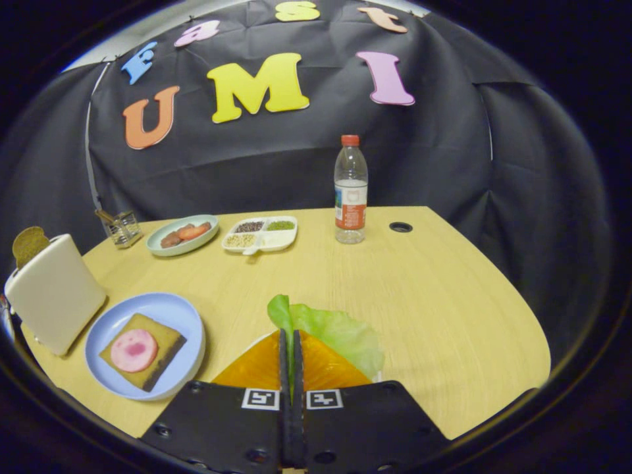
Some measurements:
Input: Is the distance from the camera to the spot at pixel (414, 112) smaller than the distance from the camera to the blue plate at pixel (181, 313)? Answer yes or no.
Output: No
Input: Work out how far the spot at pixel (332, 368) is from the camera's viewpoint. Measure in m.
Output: Its depth is about 0.089 m.
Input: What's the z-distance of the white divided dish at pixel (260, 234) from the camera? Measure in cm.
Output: Looks like 47.6 cm.
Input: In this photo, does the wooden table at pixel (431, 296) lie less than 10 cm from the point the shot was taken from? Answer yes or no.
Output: No
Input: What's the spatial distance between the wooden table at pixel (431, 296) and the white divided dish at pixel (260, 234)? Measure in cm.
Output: My estimate is 38.0 cm.
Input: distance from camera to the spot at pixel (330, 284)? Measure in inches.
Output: I'd estimate 12.4 in.
